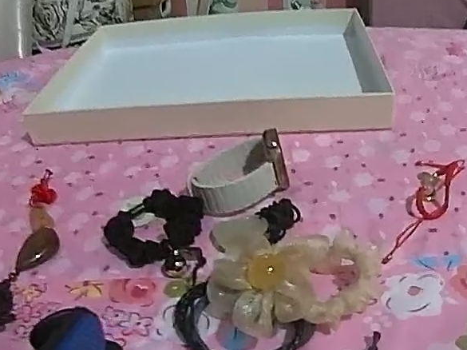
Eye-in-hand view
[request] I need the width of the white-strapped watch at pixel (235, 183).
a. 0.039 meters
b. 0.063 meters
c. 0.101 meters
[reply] b.
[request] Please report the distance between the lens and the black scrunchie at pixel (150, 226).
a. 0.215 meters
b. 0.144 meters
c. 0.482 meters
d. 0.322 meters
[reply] d.
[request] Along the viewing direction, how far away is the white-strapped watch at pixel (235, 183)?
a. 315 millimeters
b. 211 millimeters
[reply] a.
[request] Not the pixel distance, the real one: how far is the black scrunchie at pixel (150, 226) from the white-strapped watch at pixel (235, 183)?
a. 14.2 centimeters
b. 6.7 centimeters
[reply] b.
